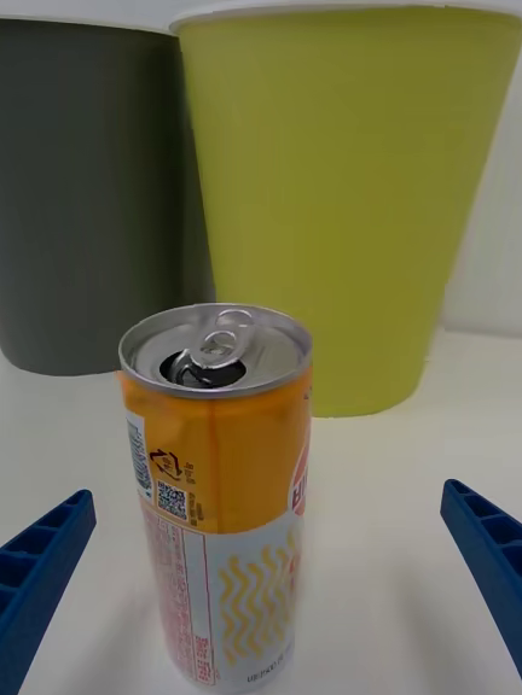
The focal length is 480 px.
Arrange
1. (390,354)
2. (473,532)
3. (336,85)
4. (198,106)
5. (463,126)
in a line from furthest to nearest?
(390,354) → (198,106) → (463,126) → (336,85) → (473,532)

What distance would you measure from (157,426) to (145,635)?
4.88 inches

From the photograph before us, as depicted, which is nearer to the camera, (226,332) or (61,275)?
(226,332)

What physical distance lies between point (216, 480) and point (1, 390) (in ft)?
0.98

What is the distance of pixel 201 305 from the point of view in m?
0.15

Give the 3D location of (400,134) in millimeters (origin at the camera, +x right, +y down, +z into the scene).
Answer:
(67, -103, 231)

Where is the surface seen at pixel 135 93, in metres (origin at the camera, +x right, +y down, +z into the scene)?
(-0.075, -0.152, 0.288)

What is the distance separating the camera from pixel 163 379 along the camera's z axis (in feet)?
0.37

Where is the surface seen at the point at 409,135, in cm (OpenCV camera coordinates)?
(7.2, -10.3, 23.2)

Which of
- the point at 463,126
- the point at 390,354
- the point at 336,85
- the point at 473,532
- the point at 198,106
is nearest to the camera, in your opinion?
the point at 473,532

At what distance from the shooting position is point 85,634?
0.19 m

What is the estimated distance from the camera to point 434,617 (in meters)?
0.20

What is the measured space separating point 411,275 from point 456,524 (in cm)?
17.7

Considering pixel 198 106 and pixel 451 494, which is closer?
pixel 451 494

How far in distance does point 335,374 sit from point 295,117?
15.4 cm

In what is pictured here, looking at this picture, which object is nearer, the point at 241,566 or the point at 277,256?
the point at 241,566

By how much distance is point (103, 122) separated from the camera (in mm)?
283

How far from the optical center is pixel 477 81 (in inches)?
8.98

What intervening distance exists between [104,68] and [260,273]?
0.14 m

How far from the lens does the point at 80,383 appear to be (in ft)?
1.19

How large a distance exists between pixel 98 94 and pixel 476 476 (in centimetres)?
31.1

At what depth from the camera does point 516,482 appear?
0.882 feet

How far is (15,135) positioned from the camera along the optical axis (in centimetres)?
27.0
